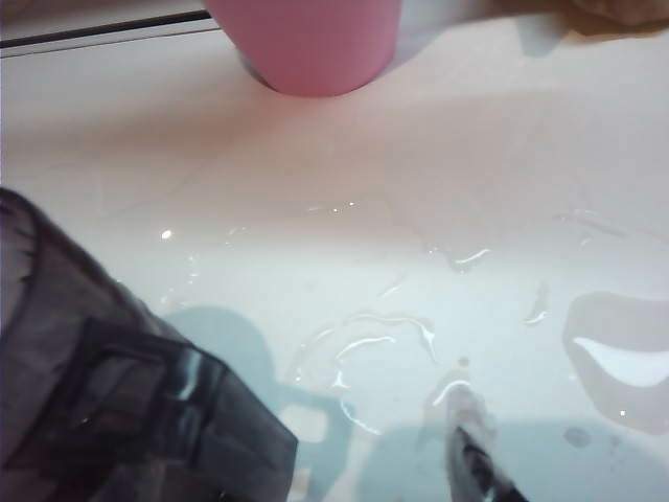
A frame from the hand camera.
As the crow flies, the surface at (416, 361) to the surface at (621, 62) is 0.17 m.
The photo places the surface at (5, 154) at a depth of 0.33 m.
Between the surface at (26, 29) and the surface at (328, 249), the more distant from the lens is the surface at (26, 29).
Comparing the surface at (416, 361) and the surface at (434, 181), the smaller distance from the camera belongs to the surface at (416, 361).
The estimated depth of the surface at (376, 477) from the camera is 0.14 m.
